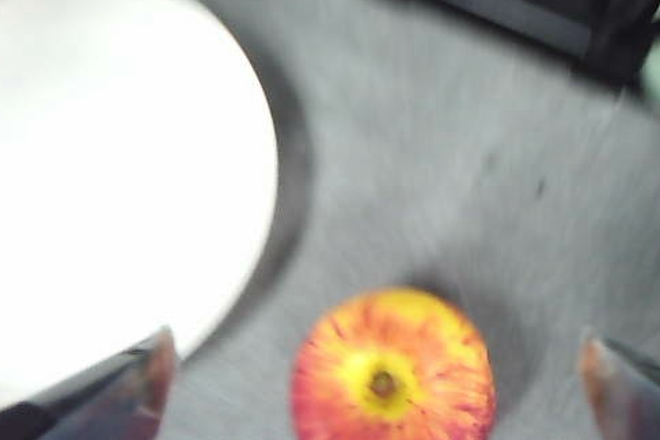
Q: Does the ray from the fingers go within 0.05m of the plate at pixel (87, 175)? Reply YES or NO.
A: NO
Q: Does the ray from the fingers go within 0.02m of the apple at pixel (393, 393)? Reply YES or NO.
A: NO
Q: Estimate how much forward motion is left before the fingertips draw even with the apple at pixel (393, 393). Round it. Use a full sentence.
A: Projected onto the approach axis, the distance from the fingertips to the apple at pixel (393, 393) comes to 0.04m.
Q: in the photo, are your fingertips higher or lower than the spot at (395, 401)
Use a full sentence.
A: In the photo, the fingertips appear higher than the spot at (395, 401).
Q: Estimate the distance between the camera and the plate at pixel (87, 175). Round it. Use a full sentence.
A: The plate at pixel (87, 175) has a depth from the camera of 0.28m.
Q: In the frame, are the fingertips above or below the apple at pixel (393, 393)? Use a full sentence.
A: In the frame, the fingertips are above the apple at pixel (393, 393).
